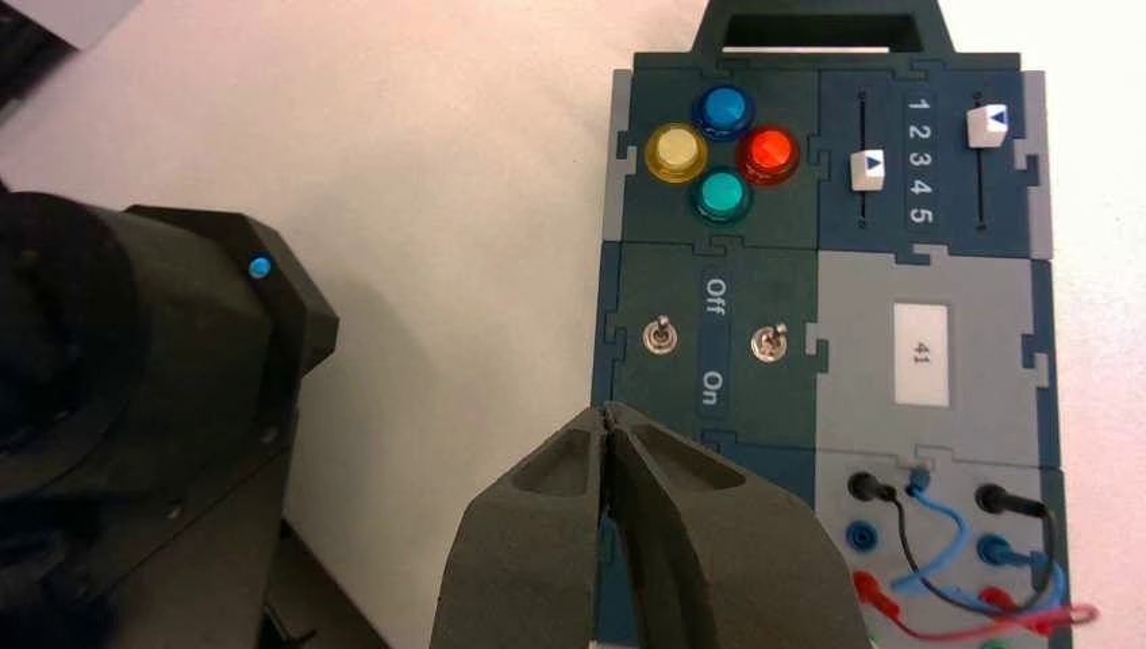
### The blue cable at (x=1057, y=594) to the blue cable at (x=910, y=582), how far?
They're about 61 mm apart.

